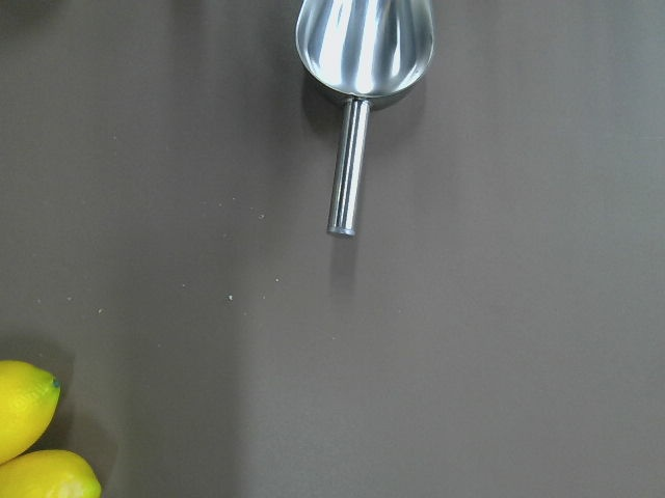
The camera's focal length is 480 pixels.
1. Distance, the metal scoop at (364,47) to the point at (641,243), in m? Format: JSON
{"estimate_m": 0.262}
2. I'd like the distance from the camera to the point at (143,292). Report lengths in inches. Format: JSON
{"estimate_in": 14.2}
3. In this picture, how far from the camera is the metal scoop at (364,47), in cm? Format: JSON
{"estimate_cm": 35.3}
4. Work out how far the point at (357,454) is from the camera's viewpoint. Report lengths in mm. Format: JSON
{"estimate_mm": 360}
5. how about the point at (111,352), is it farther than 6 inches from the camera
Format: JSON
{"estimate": true}
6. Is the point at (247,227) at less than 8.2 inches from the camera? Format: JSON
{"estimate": false}
